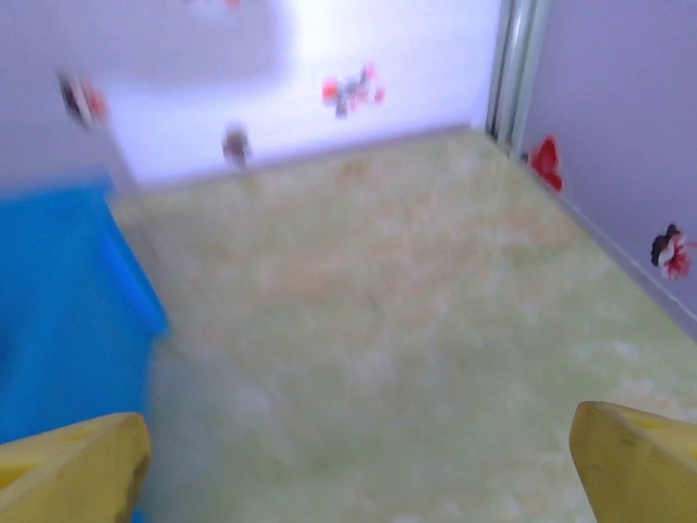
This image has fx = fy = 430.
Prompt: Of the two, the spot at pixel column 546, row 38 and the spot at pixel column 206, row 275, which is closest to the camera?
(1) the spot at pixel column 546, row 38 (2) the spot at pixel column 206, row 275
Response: (2)

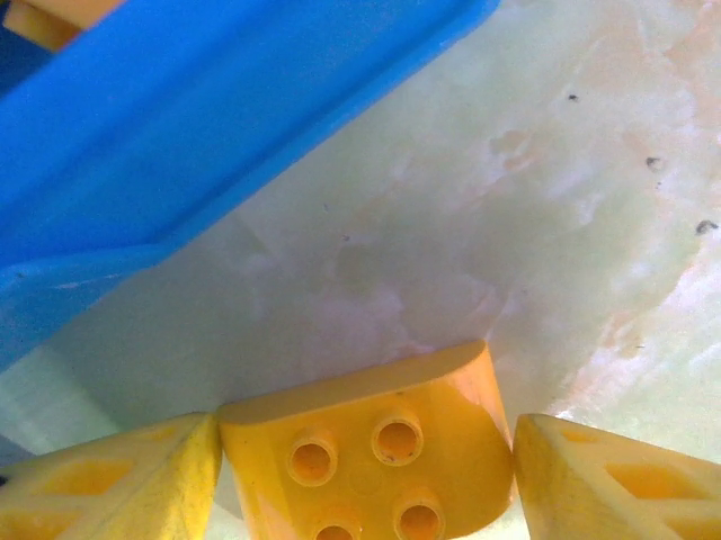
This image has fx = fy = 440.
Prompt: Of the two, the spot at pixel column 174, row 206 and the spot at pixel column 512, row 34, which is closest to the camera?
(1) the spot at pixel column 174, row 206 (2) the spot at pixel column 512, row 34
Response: (1)

